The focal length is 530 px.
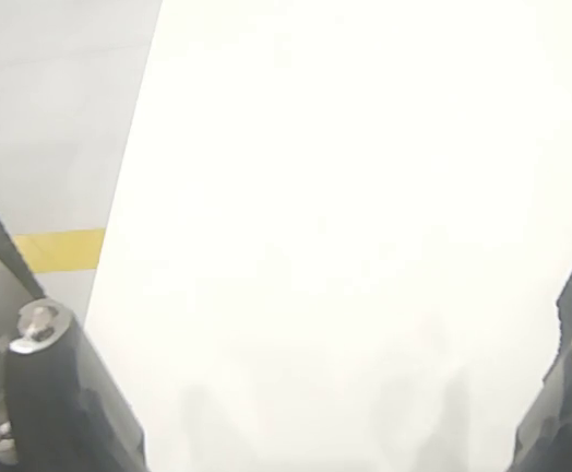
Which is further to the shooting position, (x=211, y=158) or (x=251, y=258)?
(x=211, y=158)

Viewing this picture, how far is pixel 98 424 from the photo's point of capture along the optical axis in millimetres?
80

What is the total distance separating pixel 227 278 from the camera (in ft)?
1.033

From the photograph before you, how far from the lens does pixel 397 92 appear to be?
355mm

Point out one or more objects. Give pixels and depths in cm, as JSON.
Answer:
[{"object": "bare table", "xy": [519, 50], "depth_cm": 34.9}]

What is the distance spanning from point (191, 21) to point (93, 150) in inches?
41.34

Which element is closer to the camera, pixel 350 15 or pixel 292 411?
pixel 292 411

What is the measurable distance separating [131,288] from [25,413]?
0.257 m

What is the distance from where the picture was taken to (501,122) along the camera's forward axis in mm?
324

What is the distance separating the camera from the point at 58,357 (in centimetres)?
8.0

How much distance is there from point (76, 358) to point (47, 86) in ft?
5.609

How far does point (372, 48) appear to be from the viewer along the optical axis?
38.3cm

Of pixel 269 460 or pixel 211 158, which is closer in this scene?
pixel 269 460

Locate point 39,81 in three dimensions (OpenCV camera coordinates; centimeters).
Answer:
(-75.4, -47.2, 160.3)

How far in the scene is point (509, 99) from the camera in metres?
0.331

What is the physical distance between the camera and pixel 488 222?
0.293m

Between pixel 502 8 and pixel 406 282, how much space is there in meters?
0.239

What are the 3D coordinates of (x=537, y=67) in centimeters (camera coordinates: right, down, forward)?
(17.3, -11.6, 33.9)
